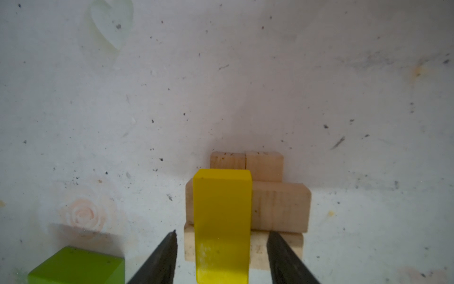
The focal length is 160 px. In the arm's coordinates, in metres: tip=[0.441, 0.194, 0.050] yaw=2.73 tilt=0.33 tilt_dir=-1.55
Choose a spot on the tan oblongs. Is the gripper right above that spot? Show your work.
Tan oblongs: pixel (279, 206)
Where the gripper would land: (221, 241)
Error right in the picture ~ 0.035 m
Error up in the picture ~ 0.018 m
Picture right, in the arm's axes = (cos(yaw), sin(yaw)) = (cos(2.73), sin(2.73)) = (-0.916, 0.400)
Picture up, in the arm's axes = (-sin(yaw), cos(yaw)) = (-0.400, -0.916)
Move = error right * picture right + error up * picture up = 0.035 * (-0.916, 0.400) + 0.018 * (-0.400, -0.916) = (-0.039, -0.002) m
Goal = tip + move = (0.441, 0.194) + (-0.039, -0.002) = (0.402, 0.192) m
Length of the move = sqrt((-0.039)**2 + (-0.002)**2) = 0.039 m
Lined up (within 0.02 m)? 0.039 >= 0.02, so no
